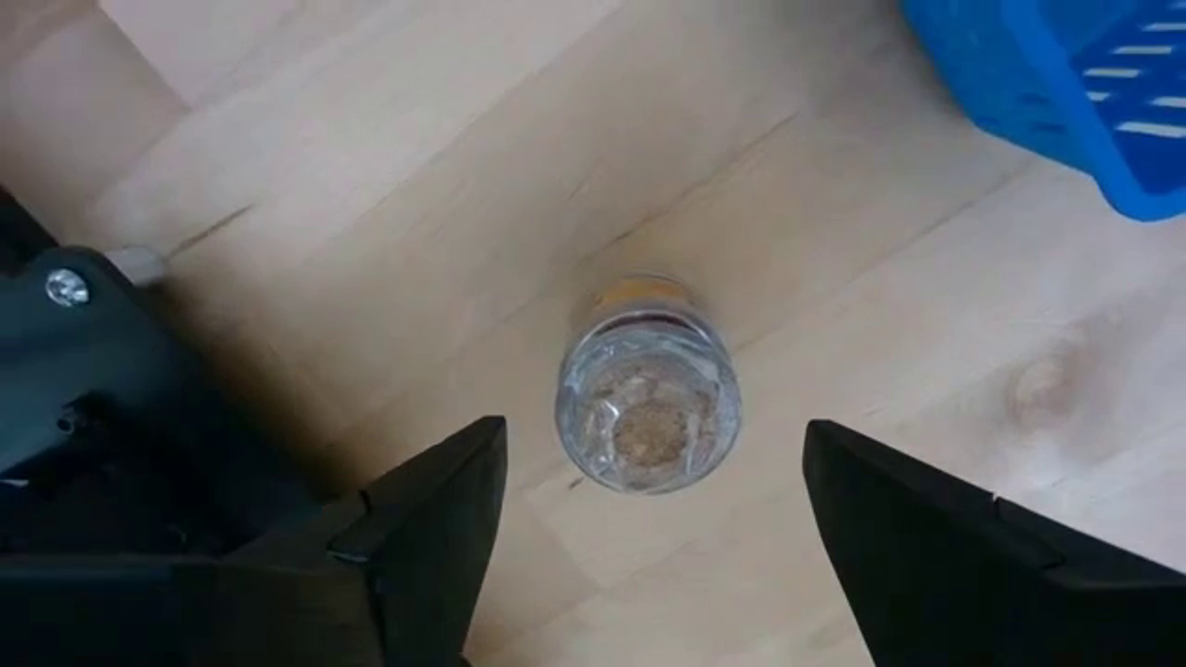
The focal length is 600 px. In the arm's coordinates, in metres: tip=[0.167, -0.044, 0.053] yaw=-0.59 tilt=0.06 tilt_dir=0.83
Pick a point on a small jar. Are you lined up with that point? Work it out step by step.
Small jar: pixel (647, 408)
Where the gripper would land: (649, 420)
Error right in the image ≈ 0.000 m
Error up in the image ≈ 0.002 m
Image right, in the arm's axes = (cos(yaw), sin(yaw)) = (cos(-0.59), sin(-0.59)) = (0.831, -0.556)
Image up, in the arm's axes = (-sin(yaw), cos(yaw)) = (0.556, 0.831)
Move = error right × image right + error up × image up = 0.000 × (0.831, -0.556) + 0.002 × (0.556, 0.831) = (0.001, 0.002) m
New position = tip + move = (0.167, -0.044) + (0.001, 0.002) = (0.168, -0.042) m
Distance to move = √(0.001² + 0.002²) = 0.002 m
Lined up (within 0.02 m)? 0.002 < 0.02, so yes
